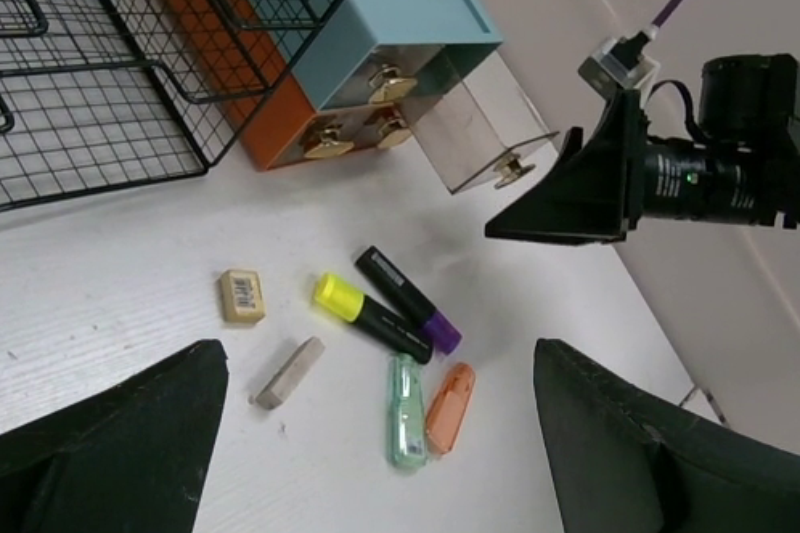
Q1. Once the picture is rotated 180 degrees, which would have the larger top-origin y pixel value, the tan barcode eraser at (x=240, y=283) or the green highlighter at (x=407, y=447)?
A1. the tan barcode eraser

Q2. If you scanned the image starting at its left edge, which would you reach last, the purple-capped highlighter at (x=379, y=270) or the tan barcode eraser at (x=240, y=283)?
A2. the purple-capped highlighter

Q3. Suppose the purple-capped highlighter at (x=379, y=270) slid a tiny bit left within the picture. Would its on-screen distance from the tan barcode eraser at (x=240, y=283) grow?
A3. no

